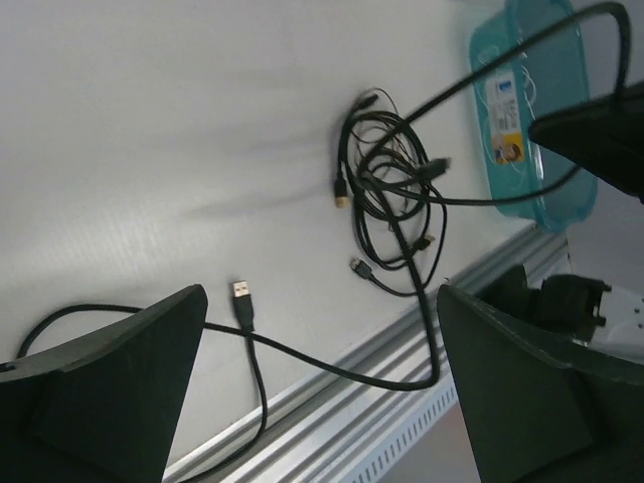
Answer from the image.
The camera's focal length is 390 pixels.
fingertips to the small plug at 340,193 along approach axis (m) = 0.240
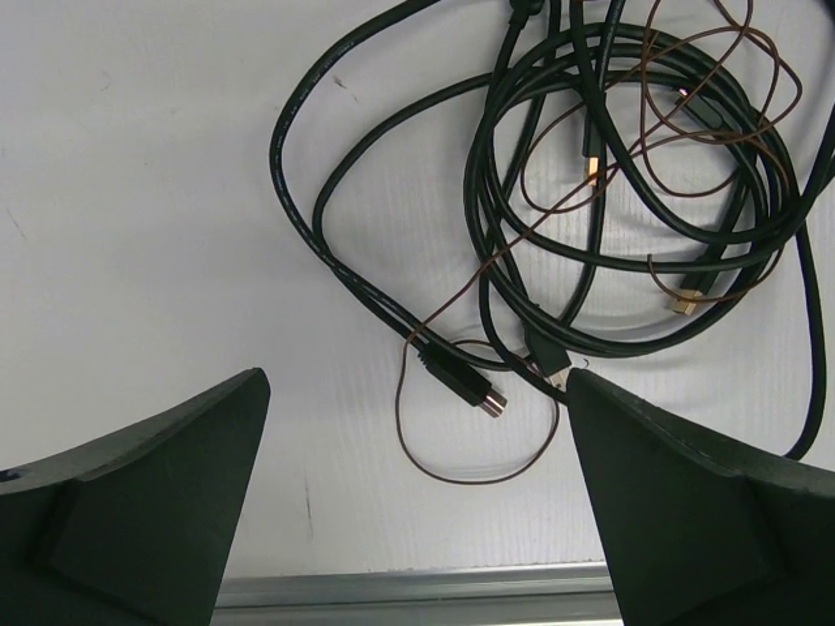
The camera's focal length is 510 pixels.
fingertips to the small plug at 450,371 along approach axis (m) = 0.069
